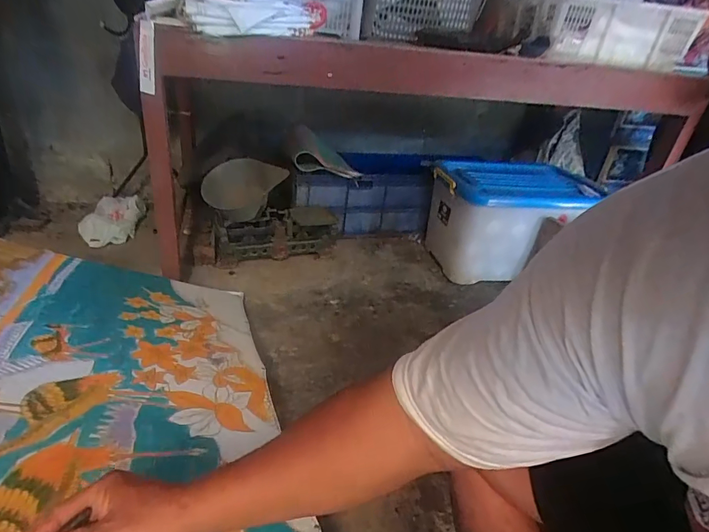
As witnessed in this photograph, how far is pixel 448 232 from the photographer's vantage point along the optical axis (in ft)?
5.193

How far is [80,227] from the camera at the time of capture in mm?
1458

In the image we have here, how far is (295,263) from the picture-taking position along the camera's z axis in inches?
61.59

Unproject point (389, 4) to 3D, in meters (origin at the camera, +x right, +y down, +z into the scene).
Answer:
(0.103, -0.800, 1.323)

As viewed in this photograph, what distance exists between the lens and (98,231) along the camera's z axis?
148.9cm

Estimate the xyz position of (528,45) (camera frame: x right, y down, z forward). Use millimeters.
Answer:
(495, -634, 1275)

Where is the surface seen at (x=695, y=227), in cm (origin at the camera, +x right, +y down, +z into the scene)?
(14.5, -1.6, 19.3)

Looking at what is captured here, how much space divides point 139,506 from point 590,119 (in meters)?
1.847

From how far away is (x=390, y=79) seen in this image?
3.338ft

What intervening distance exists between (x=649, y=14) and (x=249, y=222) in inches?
51.96

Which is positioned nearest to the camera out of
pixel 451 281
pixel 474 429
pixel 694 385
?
pixel 694 385

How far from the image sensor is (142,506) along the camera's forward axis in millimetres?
360

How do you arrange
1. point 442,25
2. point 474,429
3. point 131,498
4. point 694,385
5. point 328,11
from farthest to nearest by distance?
point 442,25 → point 328,11 → point 131,498 → point 474,429 → point 694,385

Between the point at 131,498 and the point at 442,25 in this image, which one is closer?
the point at 131,498

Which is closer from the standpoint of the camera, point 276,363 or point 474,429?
point 474,429

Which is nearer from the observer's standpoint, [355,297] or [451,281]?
[355,297]

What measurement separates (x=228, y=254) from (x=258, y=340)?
0.448 metres

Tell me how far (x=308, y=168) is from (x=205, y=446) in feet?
3.726

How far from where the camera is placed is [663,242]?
0.201m

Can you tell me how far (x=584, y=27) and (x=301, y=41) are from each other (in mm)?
772

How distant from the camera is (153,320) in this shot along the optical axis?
0.956 meters

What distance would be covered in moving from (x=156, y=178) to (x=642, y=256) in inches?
46.76

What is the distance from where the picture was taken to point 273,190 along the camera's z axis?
1399 millimetres
